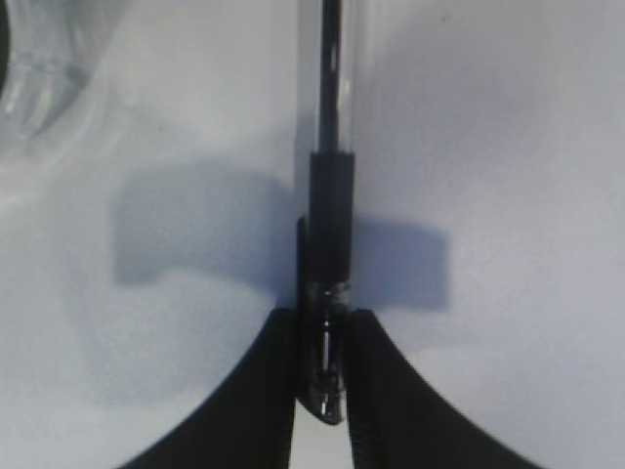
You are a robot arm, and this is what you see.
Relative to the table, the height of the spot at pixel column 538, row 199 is 0 millimeters.
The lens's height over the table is 108 millimeters.
